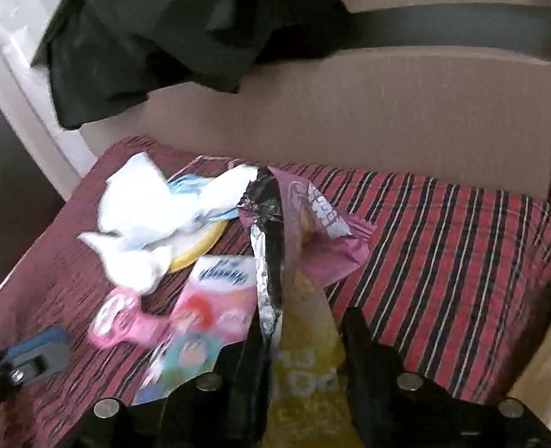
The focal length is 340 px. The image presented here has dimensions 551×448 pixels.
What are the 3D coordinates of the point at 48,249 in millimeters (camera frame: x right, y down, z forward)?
(-334, 36, 420)

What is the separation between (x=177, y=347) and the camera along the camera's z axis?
0.559 feet

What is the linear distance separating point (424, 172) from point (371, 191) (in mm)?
41

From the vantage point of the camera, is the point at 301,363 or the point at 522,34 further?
the point at 522,34

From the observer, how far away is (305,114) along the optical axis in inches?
10.35

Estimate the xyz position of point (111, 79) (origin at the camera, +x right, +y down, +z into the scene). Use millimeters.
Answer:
(-221, -190, 389)

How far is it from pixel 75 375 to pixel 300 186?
24.0cm

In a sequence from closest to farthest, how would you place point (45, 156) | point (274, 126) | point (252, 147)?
1. point (274, 126)
2. point (252, 147)
3. point (45, 156)

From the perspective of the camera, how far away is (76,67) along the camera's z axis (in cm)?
41.0

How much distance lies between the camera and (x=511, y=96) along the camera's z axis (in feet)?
0.475

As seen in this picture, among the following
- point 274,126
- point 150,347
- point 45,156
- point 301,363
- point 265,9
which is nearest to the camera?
point 301,363

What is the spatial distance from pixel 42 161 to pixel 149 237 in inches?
29.86

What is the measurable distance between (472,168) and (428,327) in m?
0.113

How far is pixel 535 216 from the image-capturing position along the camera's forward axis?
0.162m

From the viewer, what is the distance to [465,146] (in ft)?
0.618

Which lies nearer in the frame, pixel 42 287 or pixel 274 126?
pixel 274 126

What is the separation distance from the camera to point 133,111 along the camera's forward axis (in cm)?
46.3

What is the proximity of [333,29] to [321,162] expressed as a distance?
12.3 cm

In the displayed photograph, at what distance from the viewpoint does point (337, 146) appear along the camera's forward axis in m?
0.264

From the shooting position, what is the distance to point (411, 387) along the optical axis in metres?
0.072

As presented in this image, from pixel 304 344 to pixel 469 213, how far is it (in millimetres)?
143

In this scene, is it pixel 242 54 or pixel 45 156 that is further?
pixel 45 156

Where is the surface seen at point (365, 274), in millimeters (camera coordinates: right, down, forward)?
(51, 29, 191)
